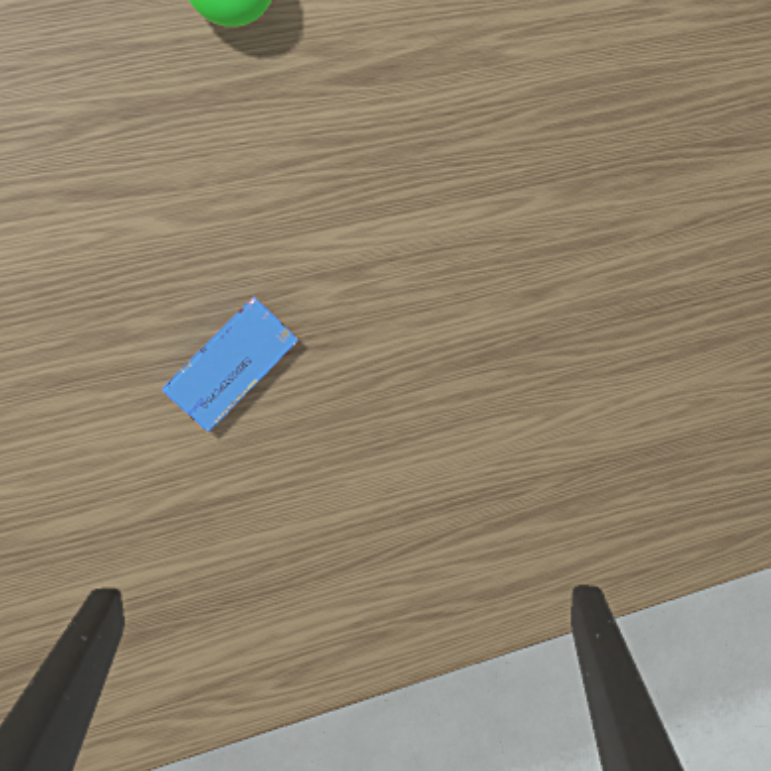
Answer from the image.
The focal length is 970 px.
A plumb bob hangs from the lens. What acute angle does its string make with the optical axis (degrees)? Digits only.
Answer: 17
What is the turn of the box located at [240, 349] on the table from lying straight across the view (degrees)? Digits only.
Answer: 44
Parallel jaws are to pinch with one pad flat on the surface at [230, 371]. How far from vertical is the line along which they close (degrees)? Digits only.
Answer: 0
